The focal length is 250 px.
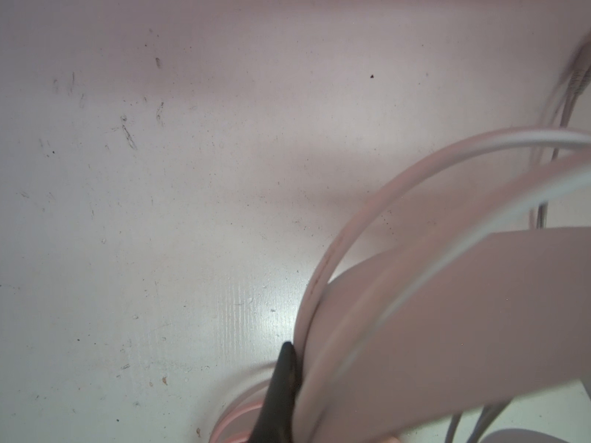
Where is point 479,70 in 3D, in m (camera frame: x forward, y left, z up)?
(0.187, -0.143, 0.109)

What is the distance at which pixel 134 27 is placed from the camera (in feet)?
0.542

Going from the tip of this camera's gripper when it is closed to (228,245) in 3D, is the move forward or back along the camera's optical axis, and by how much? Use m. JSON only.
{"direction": "forward", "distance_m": 0.110}

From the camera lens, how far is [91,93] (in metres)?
0.172

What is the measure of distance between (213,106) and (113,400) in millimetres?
258

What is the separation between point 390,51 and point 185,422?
351 millimetres

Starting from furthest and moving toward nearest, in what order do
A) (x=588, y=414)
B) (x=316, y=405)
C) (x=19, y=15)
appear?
(x=588, y=414) → (x=19, y=15) → (x=316, y=405)

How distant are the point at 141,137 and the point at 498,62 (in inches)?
10.85

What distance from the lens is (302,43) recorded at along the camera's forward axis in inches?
6.87

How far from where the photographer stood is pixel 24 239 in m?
0.192

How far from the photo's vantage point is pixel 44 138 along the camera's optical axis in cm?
17.7

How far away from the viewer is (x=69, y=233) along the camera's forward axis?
7.61 inches

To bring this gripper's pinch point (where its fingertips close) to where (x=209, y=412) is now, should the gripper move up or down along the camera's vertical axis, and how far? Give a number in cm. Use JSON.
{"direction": "down", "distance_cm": 12.2}

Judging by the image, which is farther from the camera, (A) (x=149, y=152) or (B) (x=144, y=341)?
(B) (x=144, y=341)

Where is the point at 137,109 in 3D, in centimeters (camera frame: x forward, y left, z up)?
(17.7, 11.2, 7.4)

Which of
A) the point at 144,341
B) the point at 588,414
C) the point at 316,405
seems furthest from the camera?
the point at 588,414

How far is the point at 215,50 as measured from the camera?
0.563 feet

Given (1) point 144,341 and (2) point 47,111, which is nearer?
(2) point 47,111

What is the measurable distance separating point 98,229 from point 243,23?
0.178 metres

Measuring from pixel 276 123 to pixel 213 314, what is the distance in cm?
15.8

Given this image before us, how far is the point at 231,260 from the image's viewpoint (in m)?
0.208

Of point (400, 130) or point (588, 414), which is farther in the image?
point (588, 414)

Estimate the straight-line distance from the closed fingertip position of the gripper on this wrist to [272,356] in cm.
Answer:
15.5

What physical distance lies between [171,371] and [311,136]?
0.751ft

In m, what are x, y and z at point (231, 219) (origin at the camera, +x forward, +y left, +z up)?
(0.200, 0.051, 0.001)

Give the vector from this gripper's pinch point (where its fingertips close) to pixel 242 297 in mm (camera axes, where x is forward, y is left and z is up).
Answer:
(121, 46, -12)

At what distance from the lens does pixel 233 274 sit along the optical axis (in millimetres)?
211
